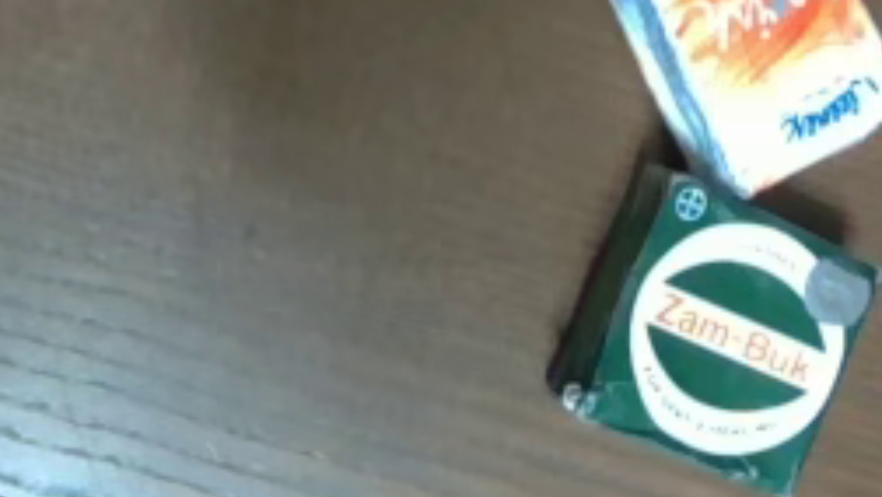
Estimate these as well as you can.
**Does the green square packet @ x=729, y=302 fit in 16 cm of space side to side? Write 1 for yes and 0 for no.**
1

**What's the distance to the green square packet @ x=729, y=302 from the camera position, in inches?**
Estimated at 10.6 in.

